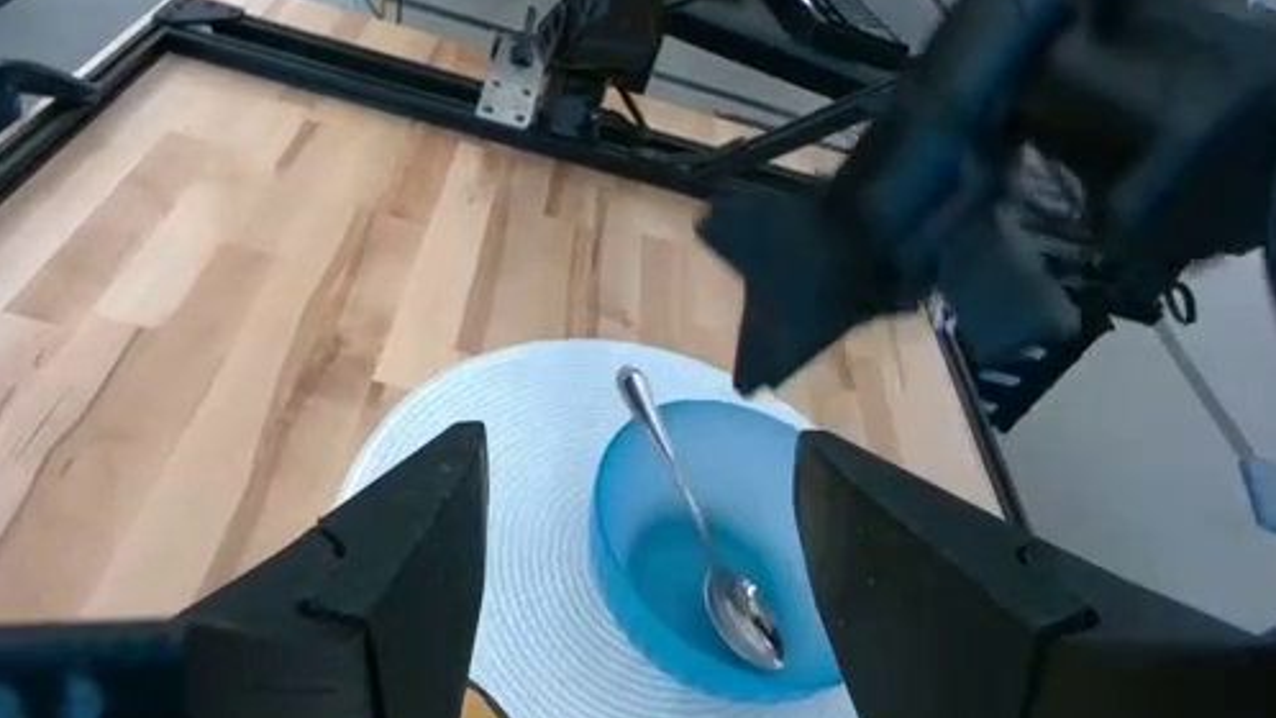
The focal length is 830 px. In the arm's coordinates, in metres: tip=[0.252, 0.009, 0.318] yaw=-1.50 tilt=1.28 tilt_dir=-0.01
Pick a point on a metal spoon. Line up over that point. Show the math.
Metal spoon: at (703, 539)
Spot straight below the gripper: below the picture
Gap right in the picture ≈ 0.146 m
Gap up in the picture ≈ 0.242 m
Picture right, in the arm's axes = (cos(yaw), sin(yaw)) = (cos(-1.50), sin(-1.50)) = (0.071, -0.997)
Picture up, in the arm's axes = (-sin(yaw), cos(yaw)) = (0.997, 0.071)
Move = gap right · picture right + gap up · picture up = 0.146 · (0.071, -0.997) + 0.242 · (0.997, 0.071) = (0.252, -0.128) m
Target = tip + move = (0.252, 0.009) + (0.252, -0.128) = (0.504, -0.119) m
Length of the move = √(0.252² + (-0.128)²) = 0.283 m
Lined up already (within 0.02 m)? 0.283 ≥ 0.02, so no
